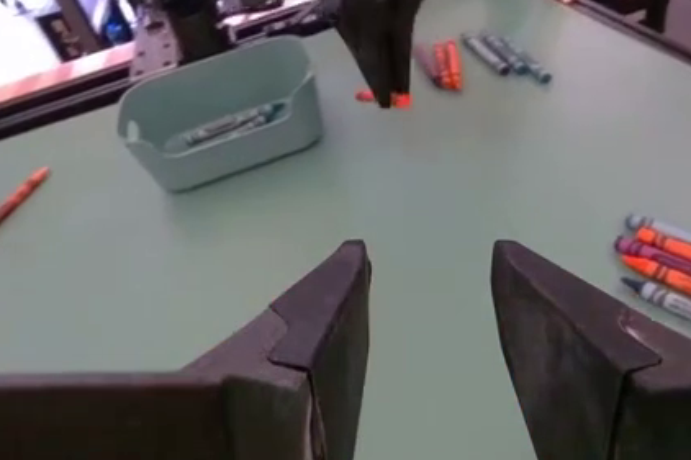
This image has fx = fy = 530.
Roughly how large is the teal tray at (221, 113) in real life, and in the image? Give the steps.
Real size: about 14.5 cm
Edges: (129, 147), (316, 83)
Size in the image = sqrt((316 - 129)^2 + (147 - 83)^2) = 198 px
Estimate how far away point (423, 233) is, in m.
0.337
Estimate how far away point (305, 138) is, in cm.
42.9
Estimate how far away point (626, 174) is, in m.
0.341
